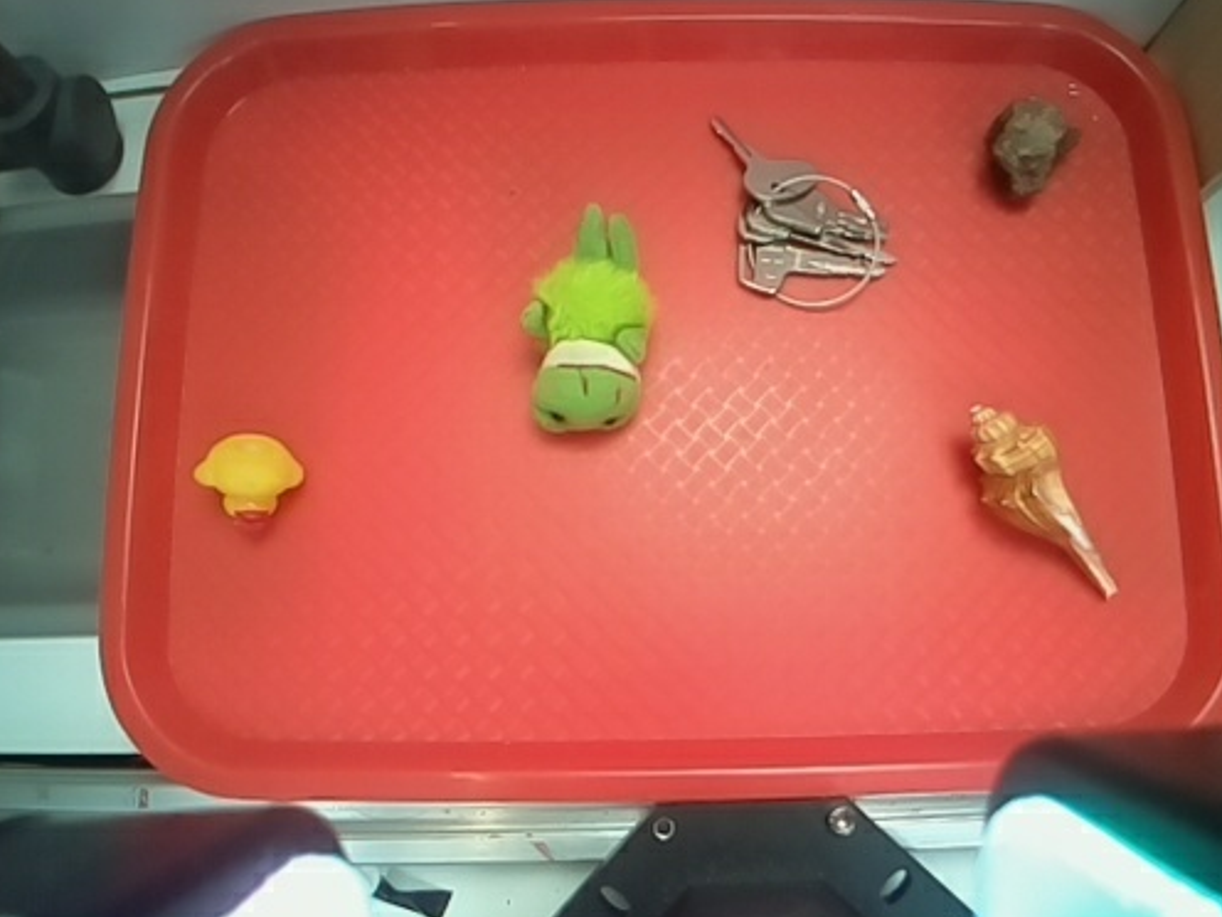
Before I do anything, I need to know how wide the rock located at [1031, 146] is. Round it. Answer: 3 centimetres
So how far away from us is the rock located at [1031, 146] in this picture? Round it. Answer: 30 centimetres
